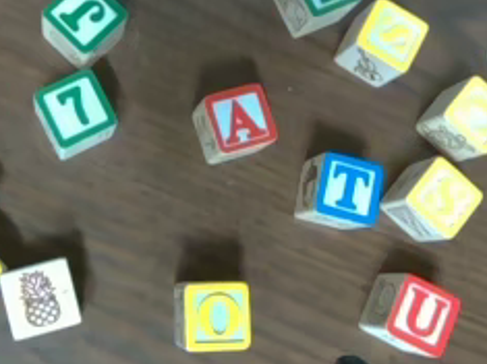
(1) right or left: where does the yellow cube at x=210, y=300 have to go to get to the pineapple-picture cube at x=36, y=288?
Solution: Left.
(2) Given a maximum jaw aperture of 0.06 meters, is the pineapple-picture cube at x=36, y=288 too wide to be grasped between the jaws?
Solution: No.
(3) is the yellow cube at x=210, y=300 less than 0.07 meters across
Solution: Yes.
